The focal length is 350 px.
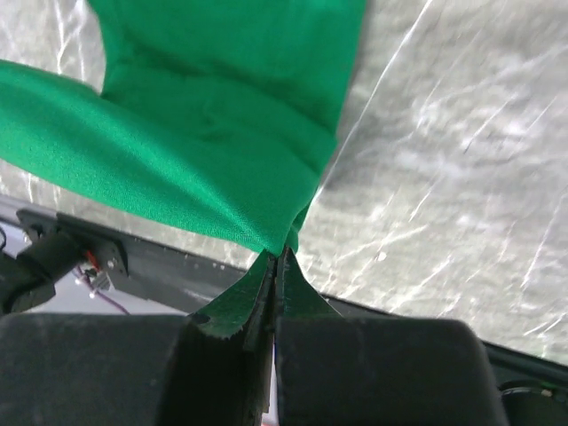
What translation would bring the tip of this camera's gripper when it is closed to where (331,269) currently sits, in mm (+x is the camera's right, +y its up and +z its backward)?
(47, -41, -208)

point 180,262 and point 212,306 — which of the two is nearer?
point 212,306

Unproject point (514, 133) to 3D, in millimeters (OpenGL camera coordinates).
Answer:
(147, 51, -227)

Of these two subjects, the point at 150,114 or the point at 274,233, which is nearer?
the point at 274,233

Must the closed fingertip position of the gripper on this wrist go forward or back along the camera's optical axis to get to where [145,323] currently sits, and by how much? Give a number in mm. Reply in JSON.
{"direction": "back", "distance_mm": 116}

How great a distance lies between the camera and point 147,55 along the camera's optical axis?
28.7cm

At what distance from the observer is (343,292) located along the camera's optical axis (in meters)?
0.369

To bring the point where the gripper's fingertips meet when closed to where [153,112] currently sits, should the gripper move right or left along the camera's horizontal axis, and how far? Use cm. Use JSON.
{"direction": "left", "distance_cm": 10.7}

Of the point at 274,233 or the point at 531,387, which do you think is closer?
the point at 274,233

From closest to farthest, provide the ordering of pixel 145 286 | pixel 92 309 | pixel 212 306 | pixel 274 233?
pixel 212 306
pixel 274 233
pixel 145 286
pixel 92 309

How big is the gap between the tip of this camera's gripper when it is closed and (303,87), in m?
0.151

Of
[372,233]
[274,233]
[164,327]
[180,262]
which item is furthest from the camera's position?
[180,262]

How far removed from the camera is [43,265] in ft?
1.503

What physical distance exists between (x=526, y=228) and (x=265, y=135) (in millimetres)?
207

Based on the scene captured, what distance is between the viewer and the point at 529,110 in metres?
0.217

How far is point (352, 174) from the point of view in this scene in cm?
28.8

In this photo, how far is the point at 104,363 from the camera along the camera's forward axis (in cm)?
3.1

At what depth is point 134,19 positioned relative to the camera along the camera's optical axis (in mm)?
273

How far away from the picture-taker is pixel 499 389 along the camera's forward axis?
1.084 feet

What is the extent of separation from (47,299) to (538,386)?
57.3cm

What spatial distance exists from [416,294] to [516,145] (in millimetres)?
163

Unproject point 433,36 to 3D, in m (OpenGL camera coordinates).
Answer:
(0.088, 0.108, -0.214)

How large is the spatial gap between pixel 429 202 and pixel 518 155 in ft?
0.224

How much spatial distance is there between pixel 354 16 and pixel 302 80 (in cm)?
5.4

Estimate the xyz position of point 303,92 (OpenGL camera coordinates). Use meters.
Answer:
(0.009, 0.087, -0.256)

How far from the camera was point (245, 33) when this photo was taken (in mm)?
247

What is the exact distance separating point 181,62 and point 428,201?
22.7 cm
